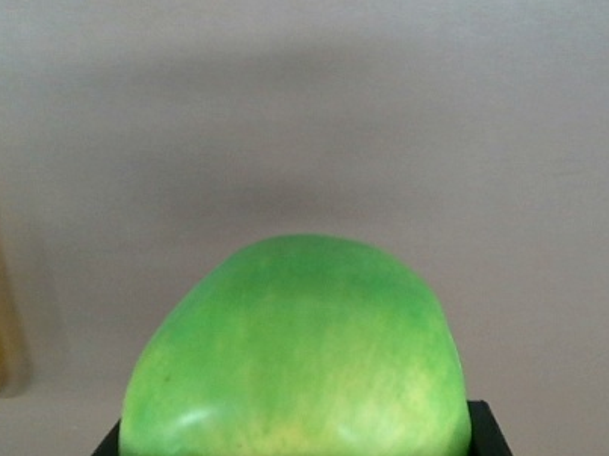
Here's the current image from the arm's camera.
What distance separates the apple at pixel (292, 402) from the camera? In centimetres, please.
10.9
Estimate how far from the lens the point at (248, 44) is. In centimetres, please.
44.0
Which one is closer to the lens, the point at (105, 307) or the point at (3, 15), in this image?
point at (3, 15)
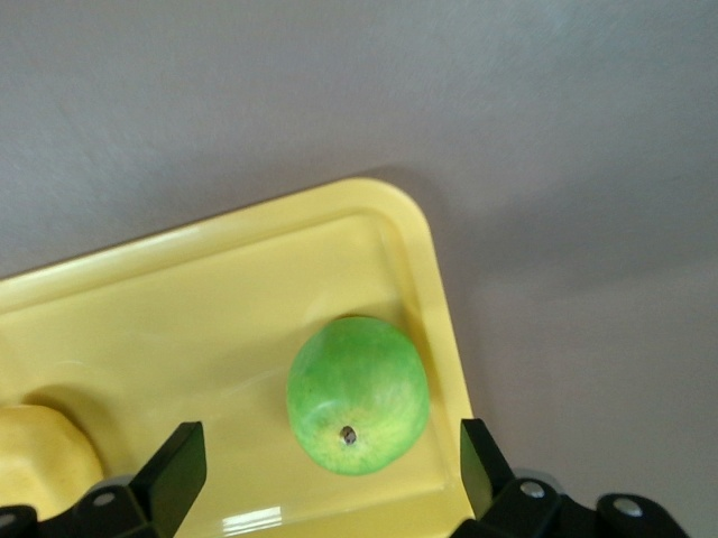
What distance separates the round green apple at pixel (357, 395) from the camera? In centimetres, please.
21.0
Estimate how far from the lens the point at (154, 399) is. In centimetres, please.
28.8
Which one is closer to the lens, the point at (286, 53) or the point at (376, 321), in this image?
point at (286, 53)
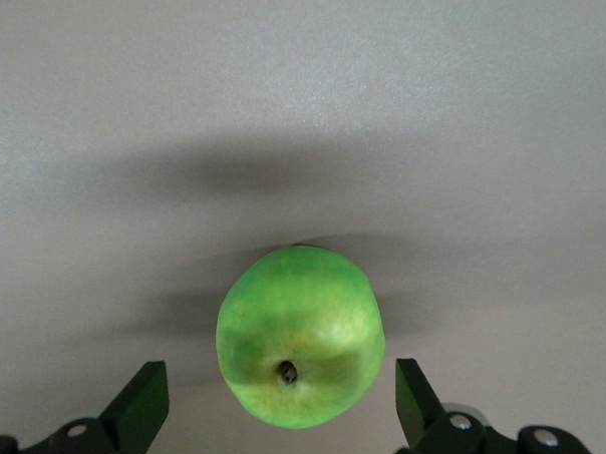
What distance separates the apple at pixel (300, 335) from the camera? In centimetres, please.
15.6
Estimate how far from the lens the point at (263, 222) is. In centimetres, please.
21.1
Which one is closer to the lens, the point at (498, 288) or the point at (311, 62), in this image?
point at (311, 62)
